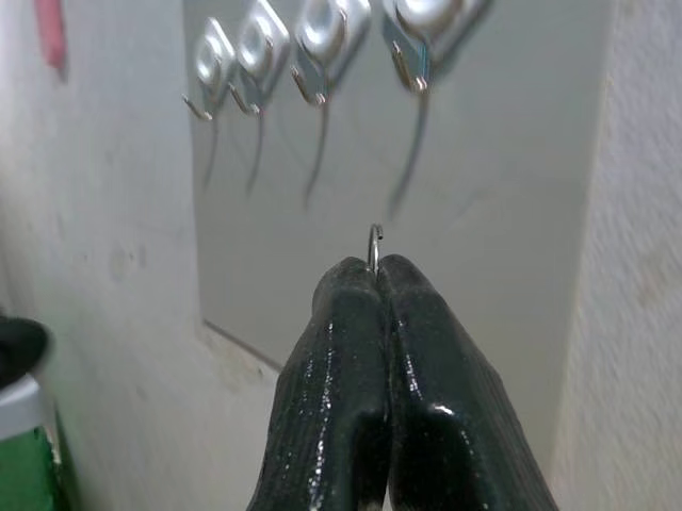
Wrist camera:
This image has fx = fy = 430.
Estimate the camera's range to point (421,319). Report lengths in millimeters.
69
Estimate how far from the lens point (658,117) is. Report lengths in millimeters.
126
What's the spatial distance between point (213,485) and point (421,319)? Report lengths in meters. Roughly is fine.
0.44
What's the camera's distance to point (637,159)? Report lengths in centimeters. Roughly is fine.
13
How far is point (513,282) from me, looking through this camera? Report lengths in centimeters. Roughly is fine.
17
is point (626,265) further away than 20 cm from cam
No.
